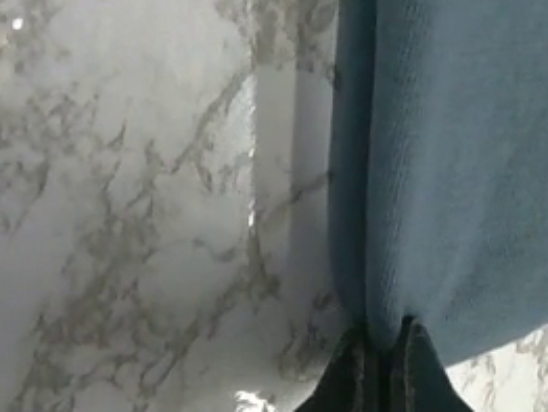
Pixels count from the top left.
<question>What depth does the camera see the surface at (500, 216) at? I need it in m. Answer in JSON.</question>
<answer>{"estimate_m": 0.152}</answer>
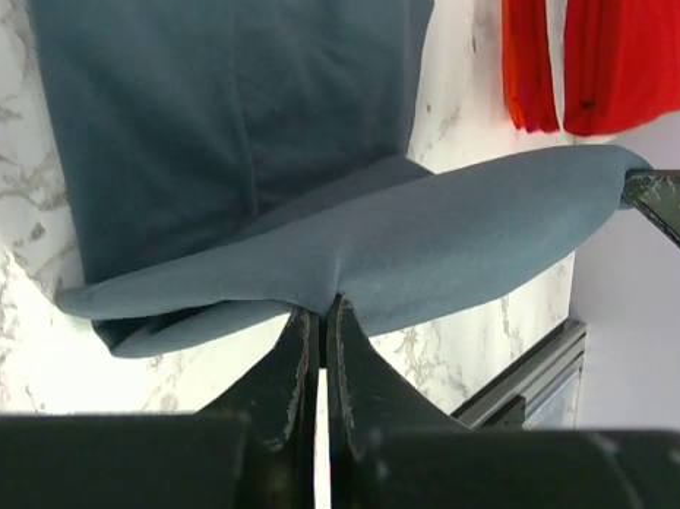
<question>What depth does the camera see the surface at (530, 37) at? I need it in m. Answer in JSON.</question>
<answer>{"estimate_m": 0.487}</answer>
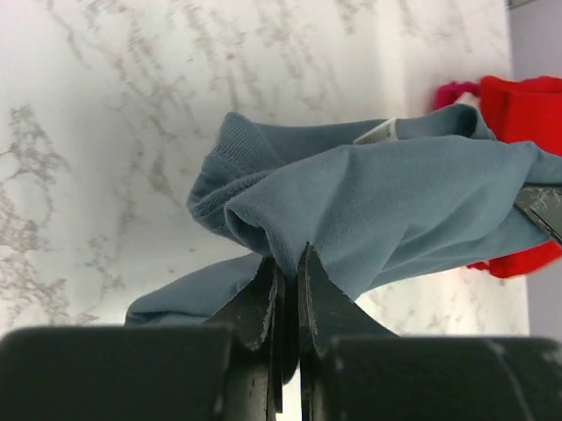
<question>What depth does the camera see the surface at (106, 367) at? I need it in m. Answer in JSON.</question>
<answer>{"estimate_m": 0.034}</answer>
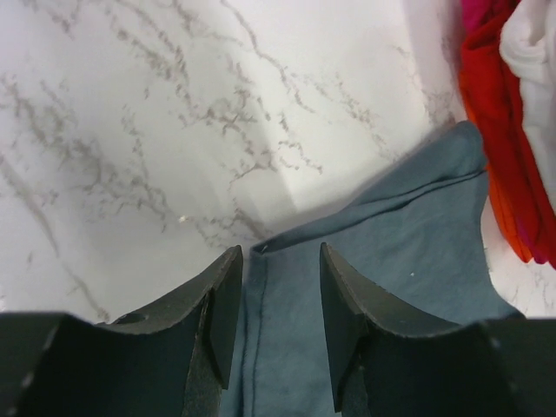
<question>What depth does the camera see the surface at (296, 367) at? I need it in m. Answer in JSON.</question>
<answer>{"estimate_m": 0.174}</answer>
